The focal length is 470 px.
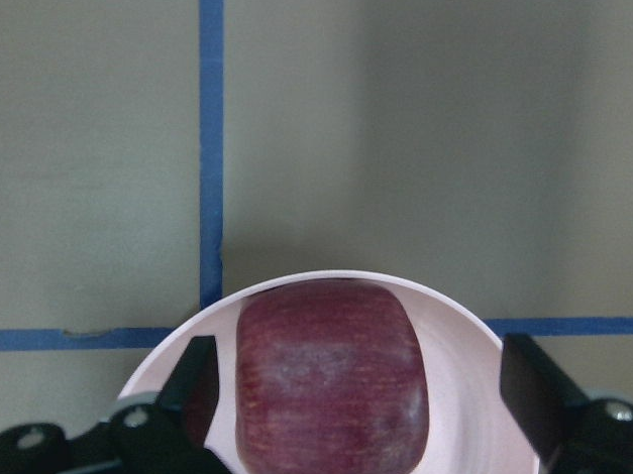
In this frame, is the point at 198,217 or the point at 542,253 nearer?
the point at 198,217

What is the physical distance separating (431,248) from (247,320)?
3.91 inches

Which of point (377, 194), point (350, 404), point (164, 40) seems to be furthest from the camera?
point (377, 194)

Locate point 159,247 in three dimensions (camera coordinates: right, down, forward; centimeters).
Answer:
(-6.9, 0.5, 20.7)

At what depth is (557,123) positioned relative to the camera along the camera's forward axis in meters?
0.22

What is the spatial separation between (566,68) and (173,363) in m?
0.22

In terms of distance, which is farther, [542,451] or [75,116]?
[75,116]

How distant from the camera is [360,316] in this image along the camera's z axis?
16.3 cm

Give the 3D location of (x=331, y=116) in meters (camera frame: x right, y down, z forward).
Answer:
(0.007, -0.053, 0.207)

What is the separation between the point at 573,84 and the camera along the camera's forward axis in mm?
218

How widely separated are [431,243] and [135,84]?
147 millimetres

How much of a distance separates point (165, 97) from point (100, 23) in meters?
0.04

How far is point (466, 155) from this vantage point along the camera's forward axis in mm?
218

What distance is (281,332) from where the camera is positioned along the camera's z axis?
0.16m

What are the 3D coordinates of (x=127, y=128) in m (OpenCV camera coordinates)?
(-0.078, -0.045, 0.197)

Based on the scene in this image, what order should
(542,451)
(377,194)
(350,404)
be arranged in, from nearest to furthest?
(542,451), (350,404), (377,194)

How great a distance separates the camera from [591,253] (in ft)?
0.77

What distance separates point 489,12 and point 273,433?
194 mm

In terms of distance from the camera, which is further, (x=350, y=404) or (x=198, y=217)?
(x=198, y=217)

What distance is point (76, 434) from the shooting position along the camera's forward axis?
218 mm

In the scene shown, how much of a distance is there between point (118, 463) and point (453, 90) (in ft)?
0.63

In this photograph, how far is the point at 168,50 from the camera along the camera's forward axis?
0.19 m

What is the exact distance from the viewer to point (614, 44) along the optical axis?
217mm
